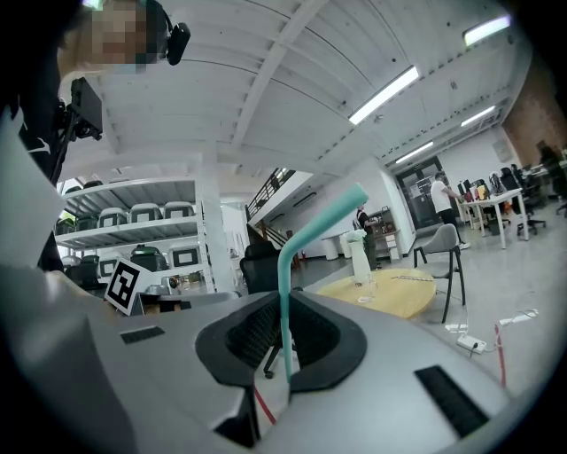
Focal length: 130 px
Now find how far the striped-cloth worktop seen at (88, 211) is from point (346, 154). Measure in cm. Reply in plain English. This photo doesn't show any striped-cloth worktop.
Give a pixel on the straw, and its distance along the optical axis in cm. (283, 267), 9.8cm
Point to any worktop. (399, 299)
